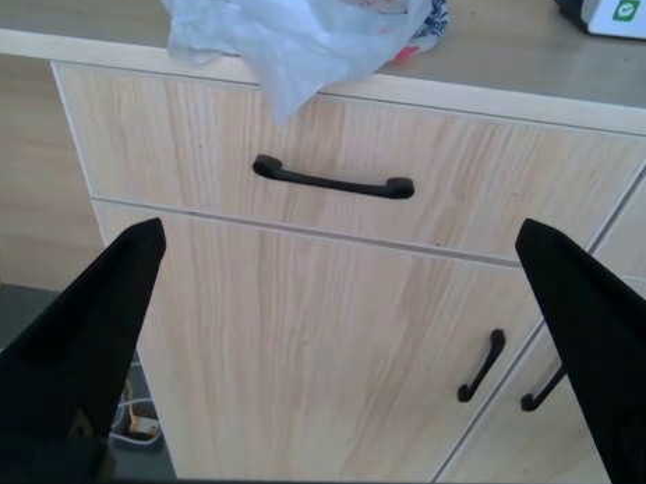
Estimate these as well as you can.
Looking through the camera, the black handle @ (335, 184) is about 353 millimetres away.
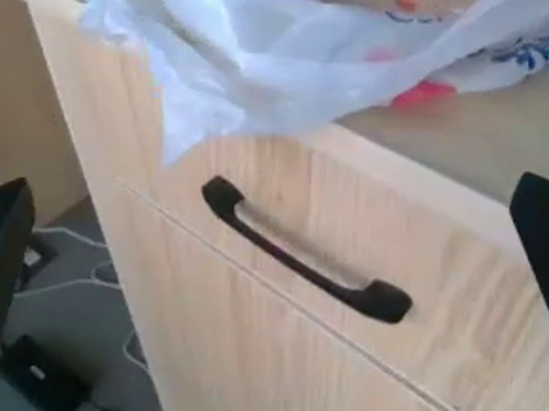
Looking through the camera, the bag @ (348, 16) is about 208 millimetres away.
